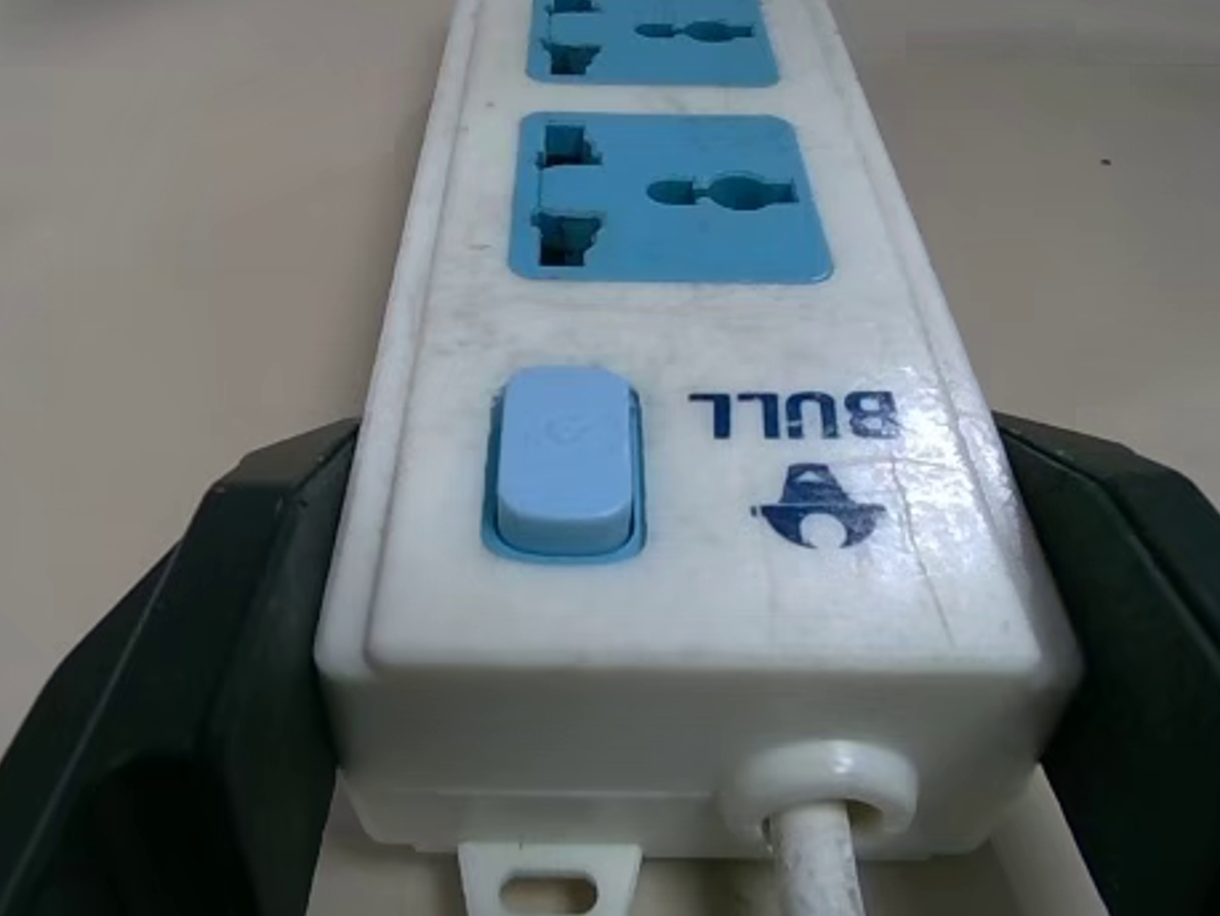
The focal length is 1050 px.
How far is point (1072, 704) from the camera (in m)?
0.076
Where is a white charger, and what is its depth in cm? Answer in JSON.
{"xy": [691, 584], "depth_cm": 7.7}
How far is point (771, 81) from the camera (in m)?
0.133
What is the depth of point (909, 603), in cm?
7.6
